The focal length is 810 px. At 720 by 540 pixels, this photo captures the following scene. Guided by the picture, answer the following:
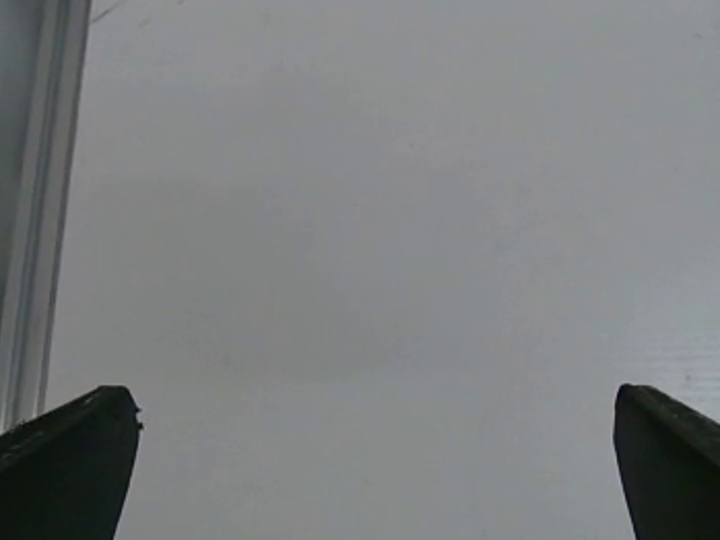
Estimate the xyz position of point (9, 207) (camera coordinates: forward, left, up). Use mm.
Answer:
(554, 234, 42)

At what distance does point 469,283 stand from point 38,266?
0.859 ft

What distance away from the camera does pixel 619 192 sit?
42.2 cm

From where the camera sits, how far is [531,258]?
419 mm

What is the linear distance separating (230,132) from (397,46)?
110 mm

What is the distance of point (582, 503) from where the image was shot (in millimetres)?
373

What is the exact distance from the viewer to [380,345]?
0.418 m

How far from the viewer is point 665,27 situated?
44.9 centimetres

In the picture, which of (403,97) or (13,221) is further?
(13,221)

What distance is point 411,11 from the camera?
0.484m

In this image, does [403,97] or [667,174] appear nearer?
[667,174]

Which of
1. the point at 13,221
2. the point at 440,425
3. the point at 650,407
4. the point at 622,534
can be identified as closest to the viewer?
the point at 650,407

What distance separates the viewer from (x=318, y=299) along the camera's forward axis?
43.3 centimetres

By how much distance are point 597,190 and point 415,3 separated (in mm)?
160

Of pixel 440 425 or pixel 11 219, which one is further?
pixel 11 219

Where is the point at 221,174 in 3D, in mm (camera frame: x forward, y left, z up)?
(470, 78, 54)

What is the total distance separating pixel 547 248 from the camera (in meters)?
0.419

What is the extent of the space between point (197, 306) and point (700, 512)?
367 millimetres

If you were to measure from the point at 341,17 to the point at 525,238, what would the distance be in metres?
0.179

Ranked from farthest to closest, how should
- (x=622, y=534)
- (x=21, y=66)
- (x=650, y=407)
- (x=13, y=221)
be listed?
(x=21, y=66), (x=13, y=221), (x=622, y=534), (x=650, y=407)

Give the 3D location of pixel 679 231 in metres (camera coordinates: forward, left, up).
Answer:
(0.409, -0.165, 0.020)

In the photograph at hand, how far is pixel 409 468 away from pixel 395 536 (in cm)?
3.3

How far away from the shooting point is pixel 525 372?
399 mm
